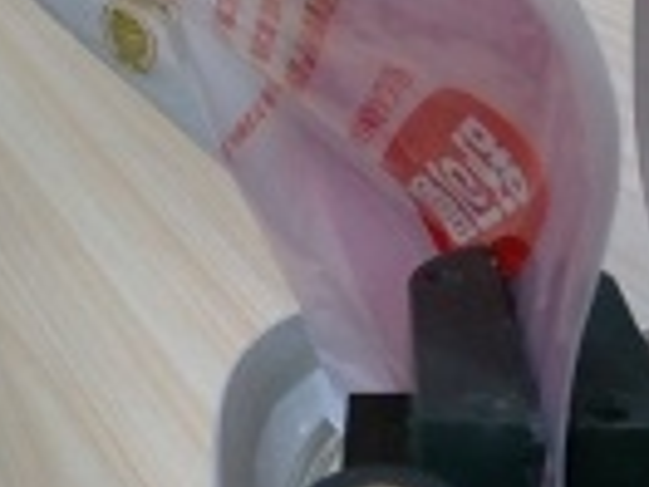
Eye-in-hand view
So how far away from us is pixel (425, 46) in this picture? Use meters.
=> 0.112 meters
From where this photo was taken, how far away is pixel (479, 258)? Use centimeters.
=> 11.8 centimeters
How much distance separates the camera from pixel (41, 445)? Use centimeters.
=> 33.0 centimeters
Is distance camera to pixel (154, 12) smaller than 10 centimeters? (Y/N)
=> N
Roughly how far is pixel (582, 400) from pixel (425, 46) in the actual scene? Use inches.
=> 1.8 inches
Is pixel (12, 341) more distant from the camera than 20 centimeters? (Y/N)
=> Y
